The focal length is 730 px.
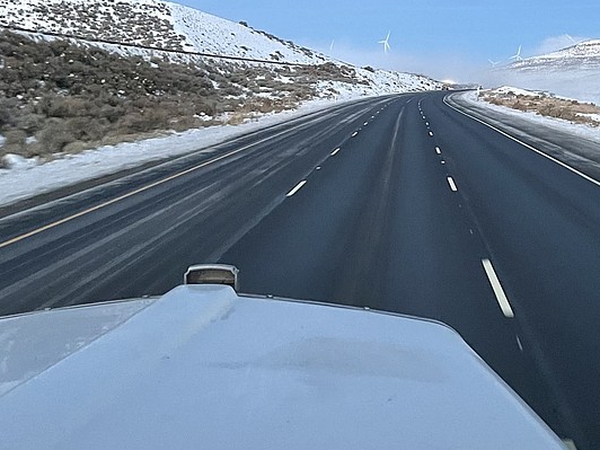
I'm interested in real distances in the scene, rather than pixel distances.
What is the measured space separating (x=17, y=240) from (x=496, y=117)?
37.0m

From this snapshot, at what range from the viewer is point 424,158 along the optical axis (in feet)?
68.5

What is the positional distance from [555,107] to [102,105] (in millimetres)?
30079

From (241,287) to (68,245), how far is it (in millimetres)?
3791

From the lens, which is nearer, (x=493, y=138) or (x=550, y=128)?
(x=493, y=138)

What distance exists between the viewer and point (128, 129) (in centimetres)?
3087

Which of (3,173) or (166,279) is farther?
(3,173)

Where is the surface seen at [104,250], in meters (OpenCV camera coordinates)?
(-2.48, 0.31, 10.18)

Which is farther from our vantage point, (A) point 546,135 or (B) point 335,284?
(A) point 546,135

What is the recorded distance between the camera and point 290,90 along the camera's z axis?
6884cm

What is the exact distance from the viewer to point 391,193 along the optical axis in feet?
47.0

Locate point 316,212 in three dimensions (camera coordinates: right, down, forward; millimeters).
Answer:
(304, -221, 12357)

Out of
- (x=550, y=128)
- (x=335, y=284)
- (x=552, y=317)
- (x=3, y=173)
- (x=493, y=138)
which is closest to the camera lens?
(x=552, y=317)

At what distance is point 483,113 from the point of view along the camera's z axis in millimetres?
49668

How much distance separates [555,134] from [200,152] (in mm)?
15222

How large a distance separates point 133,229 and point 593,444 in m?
8.75

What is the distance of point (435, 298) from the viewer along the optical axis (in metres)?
7.13

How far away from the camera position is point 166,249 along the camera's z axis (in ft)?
32.8

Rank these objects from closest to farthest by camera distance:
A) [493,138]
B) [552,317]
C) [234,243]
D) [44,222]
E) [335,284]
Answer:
[552,317], [335,284], [234,243], [44,222], [493,138]

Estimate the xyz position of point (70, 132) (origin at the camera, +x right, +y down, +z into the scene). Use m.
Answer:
(-7.84, -3.31, 27.10)

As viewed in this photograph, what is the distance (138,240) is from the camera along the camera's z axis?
10725 mm

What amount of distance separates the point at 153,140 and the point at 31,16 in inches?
2435

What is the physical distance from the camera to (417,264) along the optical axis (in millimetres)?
8558
